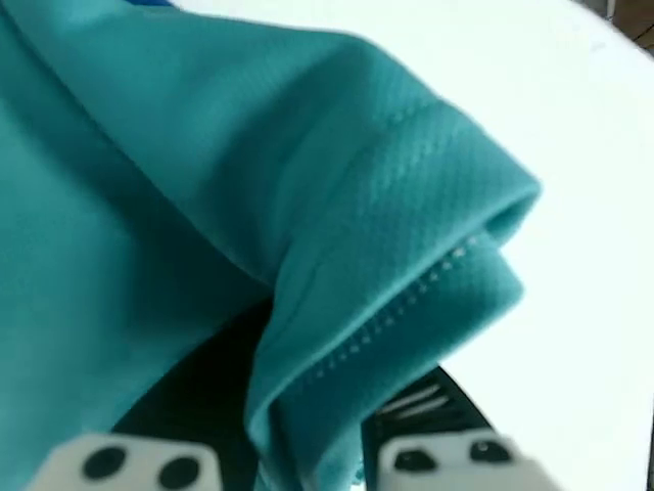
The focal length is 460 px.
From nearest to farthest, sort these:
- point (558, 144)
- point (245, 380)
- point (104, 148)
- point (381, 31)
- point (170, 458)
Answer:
1. point (170, 458)
2. point (245, 380)
3. point (104, 148)
4. point (381, 31)
5. point (558, 144)

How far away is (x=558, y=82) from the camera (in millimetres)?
280

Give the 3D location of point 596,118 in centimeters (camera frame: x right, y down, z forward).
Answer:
(16.3, -8.1, 29.3)

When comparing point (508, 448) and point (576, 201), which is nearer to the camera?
point (508, 448)

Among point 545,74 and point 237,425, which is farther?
point 545,74

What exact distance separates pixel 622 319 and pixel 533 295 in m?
0.077

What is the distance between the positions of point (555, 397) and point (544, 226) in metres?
0.099

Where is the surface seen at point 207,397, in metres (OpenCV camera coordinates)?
(-0.026, 0.030, 0.091)

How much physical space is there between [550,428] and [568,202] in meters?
0.133

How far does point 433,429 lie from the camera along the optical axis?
0.083 m

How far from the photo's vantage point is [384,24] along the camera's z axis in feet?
0.759

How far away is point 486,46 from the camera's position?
0.847 feet

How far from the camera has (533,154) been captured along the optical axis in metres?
0.270

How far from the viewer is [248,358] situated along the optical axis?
0.104 metres

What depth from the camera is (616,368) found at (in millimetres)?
291

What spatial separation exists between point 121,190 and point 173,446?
0.092 m

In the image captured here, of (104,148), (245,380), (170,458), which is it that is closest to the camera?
(170,458)

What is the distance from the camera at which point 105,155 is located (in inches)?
5.53

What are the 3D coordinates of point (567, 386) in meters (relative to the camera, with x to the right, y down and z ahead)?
(0.135, 0.082, 0.272)

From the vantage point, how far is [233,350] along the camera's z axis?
107 mm

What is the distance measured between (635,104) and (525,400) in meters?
0.210

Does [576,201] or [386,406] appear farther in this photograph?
[576,201]

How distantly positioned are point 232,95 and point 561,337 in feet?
0.788
